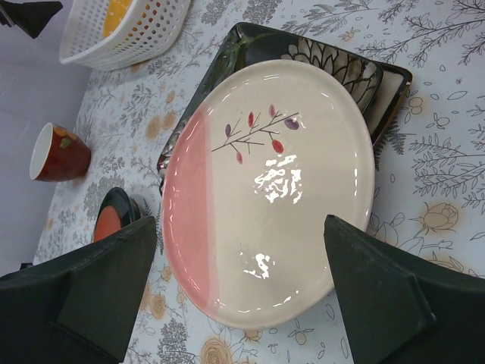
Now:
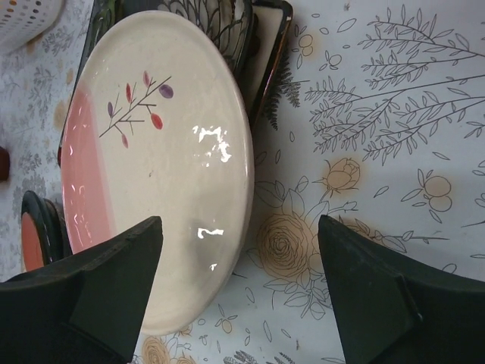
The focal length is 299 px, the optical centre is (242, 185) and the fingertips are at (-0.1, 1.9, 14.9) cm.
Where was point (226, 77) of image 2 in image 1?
[358, 122]
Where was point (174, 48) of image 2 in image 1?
[307, 91]
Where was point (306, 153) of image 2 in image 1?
[405, 194]
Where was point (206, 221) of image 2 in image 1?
[311, 241]
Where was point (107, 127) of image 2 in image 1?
[222, 144]
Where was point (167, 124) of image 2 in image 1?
[288, 150]
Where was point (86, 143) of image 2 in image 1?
[195, 154]
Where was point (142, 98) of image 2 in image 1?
[264, 125]
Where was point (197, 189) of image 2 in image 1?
[310, 208]
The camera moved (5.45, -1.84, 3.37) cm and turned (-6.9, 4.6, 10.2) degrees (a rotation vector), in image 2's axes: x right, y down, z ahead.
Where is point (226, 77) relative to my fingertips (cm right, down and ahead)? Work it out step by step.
In image 1: (358, 122)
Lens distortion: small
With the camera's turn undone = (358, 122) rotated by (6.9, -4.6, -10.2) degrees = (319, 68)
Parallax in x = 319 - 226 = 93 px
Pixels from centre = 319 - 242 = 77 px
Depth = (focal length × move right - pixels from centre × move ahead) / parallax = (299 × 5.45 - 77 × 3.37) / 93 = (1629.55 - 259.49) / 93 = 1370.06 / 93 = 14.7 cm
Right of the camera = (x - centre x) × depth / focal length = (226 - 242) × 14.7 / 299 = -0.8 cm
Down from the camera = (y - centre y) × depth / focal length = (77 - 185) × 14.7 / 299 = -5.3 cm
From the fingertips = (right, down, depth) - fingertips = (-0.8, -5.3, 14.7) - (-0.1, 1.9, 14.9) = (-0.7, -7.2, -0.2) cm
Between the fingers? no
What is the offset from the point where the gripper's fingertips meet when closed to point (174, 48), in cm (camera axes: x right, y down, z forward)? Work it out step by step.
In image 1: (307, 91)
Lens distortion: small
With the camera's turn undone = (307, 91) rotated by (6.9, -4.6, -10.2) degrees = (263, 43)
Parallax in x = 263 - 174 = 89 px
Pixels from centre = 263 - 242 = 21 px
Depth = (focal length × move right - pixels from centre × move ahead) / parallax = (299 × 5.45 - 21 × 3.37) / 89 = (1629.55 - 70.77) / 89 = 1558.78 / 89 = 17.5 cm
Right of the camera = (x - centre x) × depth / focal length = (174 - 242) × 17.5 / 299 = -4.0 cm
Down from the camera = (y - centre y) × depth / focal length = (48 - 185) × 17.5 / 299 = -8.0 cm
From the fingertips = (right, down, depth) - fingertips = (-4.0, -8.0, 17.5) - (-0.1, 1.9, 14.9) = (-3.9, -9.9, 2.6) cm
Between the fingers? no
